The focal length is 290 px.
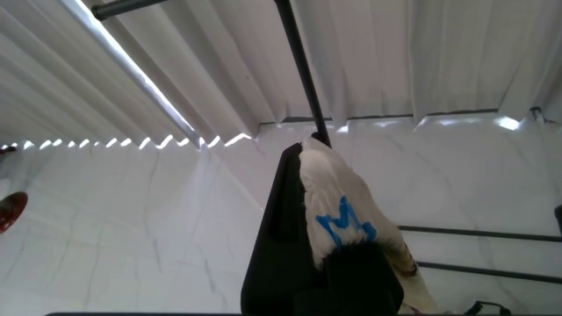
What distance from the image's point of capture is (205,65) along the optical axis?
136.9cm

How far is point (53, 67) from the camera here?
5.163 ft

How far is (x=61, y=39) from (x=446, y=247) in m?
2.022

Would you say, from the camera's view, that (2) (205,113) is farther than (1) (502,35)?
Yes

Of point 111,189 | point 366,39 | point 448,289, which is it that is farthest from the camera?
point 111,189

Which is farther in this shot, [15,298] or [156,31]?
[15,298]

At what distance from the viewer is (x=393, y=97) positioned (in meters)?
1.437

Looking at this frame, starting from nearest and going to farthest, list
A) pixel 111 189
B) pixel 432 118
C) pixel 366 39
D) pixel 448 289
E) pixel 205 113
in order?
pixel 448 289 < pixel 366 39 < pixel 432 118 < pixel 205 113 < pixel 111 189

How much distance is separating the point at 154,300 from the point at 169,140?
3.510 ft

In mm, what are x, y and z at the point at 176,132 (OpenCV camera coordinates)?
(-677, -185, 1884)

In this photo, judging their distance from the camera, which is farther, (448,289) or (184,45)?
(184,45)

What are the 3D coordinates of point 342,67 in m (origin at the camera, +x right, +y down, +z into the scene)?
(0.309, -0.448, 1.365)

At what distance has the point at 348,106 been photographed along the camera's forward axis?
1546 mm

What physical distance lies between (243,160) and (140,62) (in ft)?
2.448

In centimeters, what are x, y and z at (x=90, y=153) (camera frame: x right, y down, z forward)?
(-152.9, -5.6, 228.7)

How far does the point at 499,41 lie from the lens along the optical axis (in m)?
1.095

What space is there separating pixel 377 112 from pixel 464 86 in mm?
408

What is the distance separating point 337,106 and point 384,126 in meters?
0.271

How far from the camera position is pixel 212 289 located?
1.336 meters

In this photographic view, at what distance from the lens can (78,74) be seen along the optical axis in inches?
62.70

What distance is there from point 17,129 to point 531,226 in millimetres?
3583

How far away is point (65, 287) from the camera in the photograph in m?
1.608

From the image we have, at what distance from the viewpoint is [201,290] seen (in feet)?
4.426
